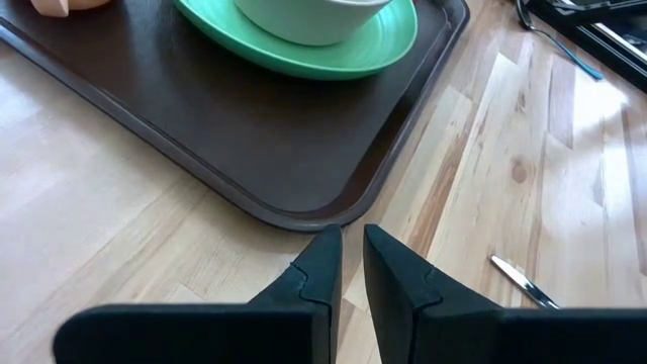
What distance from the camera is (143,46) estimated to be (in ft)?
0.801

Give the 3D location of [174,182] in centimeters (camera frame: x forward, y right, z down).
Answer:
(20.7, -9.6, -0.2)

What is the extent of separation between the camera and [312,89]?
285 millimetres

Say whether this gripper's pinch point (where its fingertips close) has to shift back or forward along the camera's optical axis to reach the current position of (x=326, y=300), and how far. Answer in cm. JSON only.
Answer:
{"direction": "back", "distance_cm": 4.8}

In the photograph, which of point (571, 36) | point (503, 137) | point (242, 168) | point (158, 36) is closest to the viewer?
point (242, 168)

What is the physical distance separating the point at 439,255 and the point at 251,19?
25.0 cm

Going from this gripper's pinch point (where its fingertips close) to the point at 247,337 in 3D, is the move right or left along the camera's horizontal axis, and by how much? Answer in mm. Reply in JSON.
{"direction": "left", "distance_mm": 18}

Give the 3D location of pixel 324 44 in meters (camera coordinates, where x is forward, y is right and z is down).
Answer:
(0.300, -0.002, -0.129)

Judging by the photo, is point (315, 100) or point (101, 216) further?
point (315, 100)

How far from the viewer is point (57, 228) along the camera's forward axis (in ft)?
0.570

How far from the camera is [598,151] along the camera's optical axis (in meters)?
0.423

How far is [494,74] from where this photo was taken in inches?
16.60

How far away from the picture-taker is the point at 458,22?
426mm

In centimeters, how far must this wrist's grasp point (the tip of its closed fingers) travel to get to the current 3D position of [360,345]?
12.3

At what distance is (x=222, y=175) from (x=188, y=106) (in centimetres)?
6.1

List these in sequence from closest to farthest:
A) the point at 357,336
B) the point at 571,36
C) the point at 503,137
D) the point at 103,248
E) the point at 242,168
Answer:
1. the point at 103,248
2. the point at 357,336
3. the point at 242,168
4. the point at 503,137
5. the point at 571,36

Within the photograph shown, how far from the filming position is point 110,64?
0.228 metres

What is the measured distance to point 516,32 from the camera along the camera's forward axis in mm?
511

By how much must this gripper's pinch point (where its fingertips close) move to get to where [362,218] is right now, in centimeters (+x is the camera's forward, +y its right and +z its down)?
(13.4, 1.7, 0.6)

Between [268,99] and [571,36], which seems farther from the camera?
[571,36]

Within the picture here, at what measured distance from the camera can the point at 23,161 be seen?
0.598 feet

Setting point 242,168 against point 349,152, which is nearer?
point 242,168

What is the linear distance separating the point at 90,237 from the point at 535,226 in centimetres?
35.4

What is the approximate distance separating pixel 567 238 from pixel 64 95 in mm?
434

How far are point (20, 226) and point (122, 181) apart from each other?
5.1cm

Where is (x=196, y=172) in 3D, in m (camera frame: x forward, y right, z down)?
(0.193, -0.076, -0.008)

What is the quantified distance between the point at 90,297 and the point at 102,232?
0.035 meters
